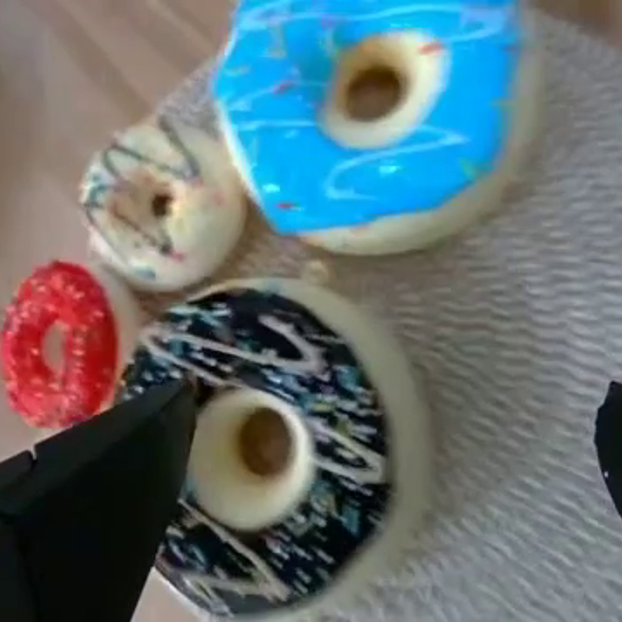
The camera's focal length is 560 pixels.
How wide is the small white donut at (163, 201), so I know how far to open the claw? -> Around 4.3 cm.
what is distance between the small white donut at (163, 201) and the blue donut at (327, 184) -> Around 4.8 cm.
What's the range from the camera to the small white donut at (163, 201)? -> Around 14.8 cm.
